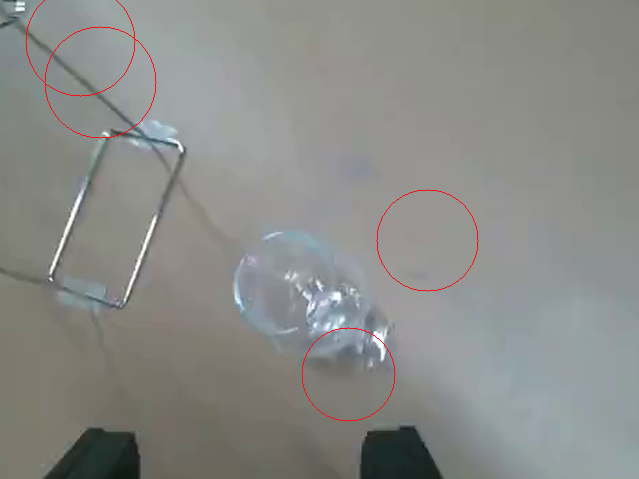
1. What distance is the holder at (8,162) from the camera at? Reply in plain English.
Estimated at 0.68 metres.
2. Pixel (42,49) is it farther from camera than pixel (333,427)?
yep
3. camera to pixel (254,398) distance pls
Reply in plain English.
About 0.50 metres.
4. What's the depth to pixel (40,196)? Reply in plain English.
I'd say 0.65 metres.
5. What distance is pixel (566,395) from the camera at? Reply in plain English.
Estimated at 0.43 metres.
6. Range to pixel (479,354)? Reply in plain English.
That's 0.46 metres.
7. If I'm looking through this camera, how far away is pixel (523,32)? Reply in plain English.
The camera is 0.53 metres from pixel (523,32).
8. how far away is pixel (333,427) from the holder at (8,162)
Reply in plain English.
Roughly 0.54 metres.
